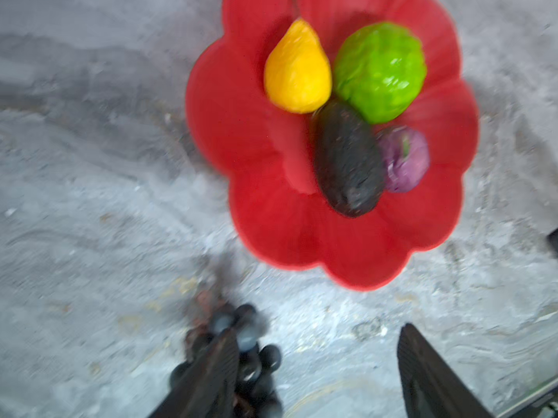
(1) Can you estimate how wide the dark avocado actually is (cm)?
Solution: 5.4
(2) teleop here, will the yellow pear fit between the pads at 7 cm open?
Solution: yep
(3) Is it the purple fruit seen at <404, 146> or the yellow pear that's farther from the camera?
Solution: purple fruit
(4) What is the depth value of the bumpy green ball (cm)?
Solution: 19.7
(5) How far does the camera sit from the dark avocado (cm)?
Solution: 20.2
